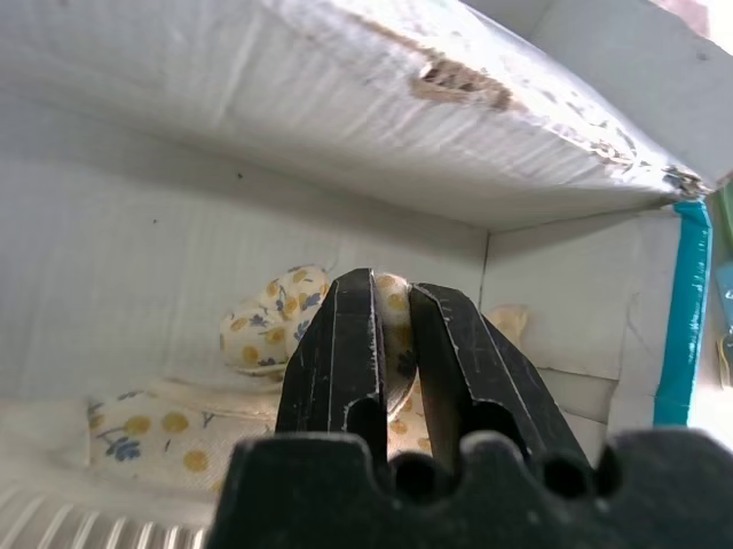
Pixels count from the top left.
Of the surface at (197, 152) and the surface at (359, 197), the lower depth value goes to the surface at (197, 152).
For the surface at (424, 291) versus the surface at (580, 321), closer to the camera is the surface at (424, 291).
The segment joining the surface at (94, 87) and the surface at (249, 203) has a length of 6.4 centimetres.
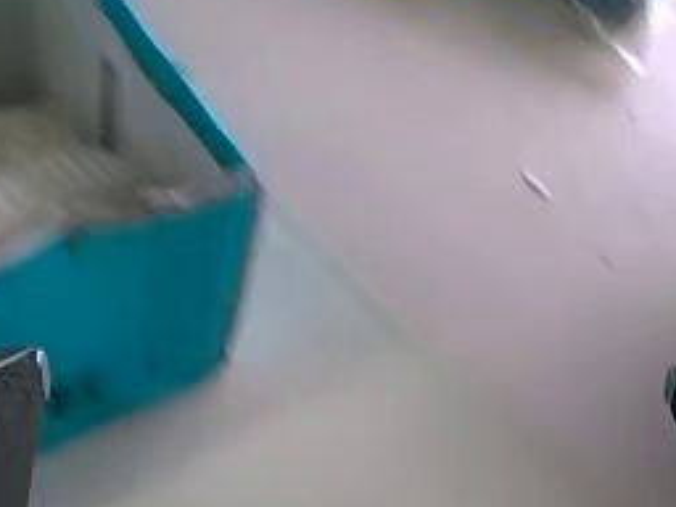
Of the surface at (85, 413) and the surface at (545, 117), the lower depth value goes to the surface at (85, 413).
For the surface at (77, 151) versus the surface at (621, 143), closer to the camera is the surface at (77, 151).
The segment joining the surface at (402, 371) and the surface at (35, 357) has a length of 21.1 centimetres.
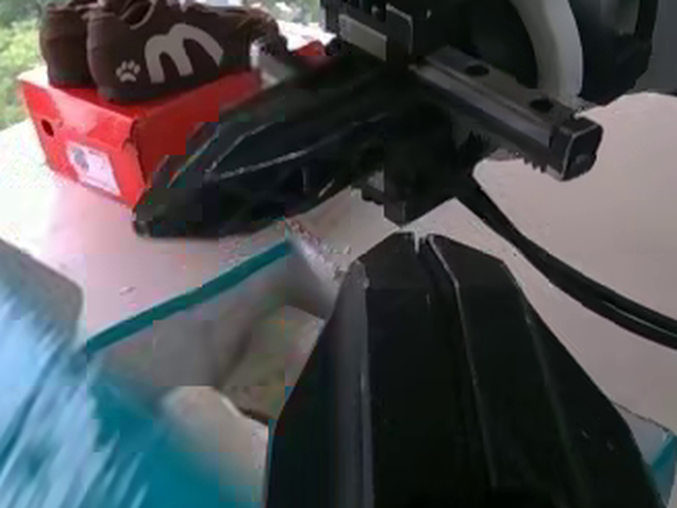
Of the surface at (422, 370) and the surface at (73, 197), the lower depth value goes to the surface at (422, 370).
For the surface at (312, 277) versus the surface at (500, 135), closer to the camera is the surface at (500, 135).
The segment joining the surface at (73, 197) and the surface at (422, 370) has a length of 63.6 centimetres.
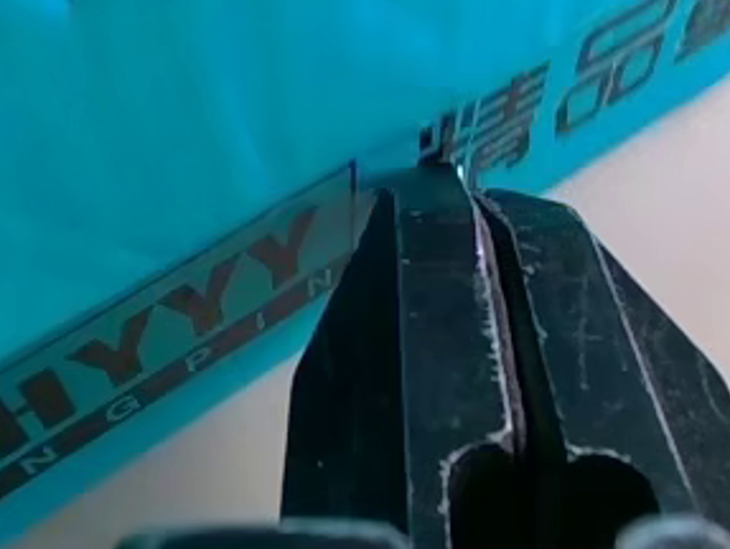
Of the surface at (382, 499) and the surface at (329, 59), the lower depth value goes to the surface at (382, 499).
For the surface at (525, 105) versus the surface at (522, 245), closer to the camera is the surface at (522, 245).
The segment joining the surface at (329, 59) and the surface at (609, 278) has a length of 2.9 centimetres.
